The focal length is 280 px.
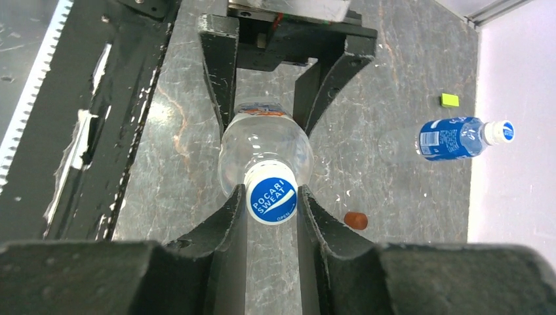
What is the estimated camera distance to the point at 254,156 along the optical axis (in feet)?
0.564

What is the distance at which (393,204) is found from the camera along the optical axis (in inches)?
21.70

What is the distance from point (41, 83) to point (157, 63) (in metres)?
0.134

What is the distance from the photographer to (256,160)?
17.0 centimetres

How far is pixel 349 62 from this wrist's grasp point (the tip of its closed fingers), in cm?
9.1

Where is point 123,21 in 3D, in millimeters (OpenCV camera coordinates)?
(-205, -184, 376)

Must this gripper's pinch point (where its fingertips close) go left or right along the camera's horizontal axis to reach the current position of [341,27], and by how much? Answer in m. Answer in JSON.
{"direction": "right", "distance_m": 0.039}

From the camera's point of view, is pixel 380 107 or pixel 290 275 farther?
pixel 380 107

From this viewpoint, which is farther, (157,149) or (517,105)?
(517,105)

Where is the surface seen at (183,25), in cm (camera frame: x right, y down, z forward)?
(-13.7, -19.6, 41.4)

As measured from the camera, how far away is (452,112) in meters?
0.657

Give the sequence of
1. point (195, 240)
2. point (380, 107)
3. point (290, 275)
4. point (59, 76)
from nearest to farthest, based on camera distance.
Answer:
1. point (195, 240)
2. point (59, 76)
3. point (290, 275)
4. point (380, 107)

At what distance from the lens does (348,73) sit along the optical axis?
184 millimetres

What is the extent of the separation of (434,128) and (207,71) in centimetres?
38.6

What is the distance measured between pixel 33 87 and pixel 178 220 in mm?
233

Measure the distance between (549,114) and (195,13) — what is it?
72.0 centimetres

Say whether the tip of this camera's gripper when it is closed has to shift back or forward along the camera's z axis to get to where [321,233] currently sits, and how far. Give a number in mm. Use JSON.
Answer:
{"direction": "back", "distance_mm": 67}

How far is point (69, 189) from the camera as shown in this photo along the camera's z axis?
1.107 feet

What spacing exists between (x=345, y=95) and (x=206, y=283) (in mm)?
516

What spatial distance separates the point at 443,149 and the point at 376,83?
0.667 ft

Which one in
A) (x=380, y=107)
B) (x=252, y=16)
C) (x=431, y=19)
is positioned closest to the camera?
(x=252, y=16)

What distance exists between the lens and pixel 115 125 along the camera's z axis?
364mm

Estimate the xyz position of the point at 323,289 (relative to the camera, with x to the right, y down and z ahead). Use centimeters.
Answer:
(1.0, 2.7, 5.9)

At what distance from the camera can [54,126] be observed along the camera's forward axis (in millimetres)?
334

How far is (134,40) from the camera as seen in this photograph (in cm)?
38.1

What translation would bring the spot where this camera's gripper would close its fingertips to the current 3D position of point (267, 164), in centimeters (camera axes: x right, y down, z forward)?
(-0.3, -1.4, 0.3)
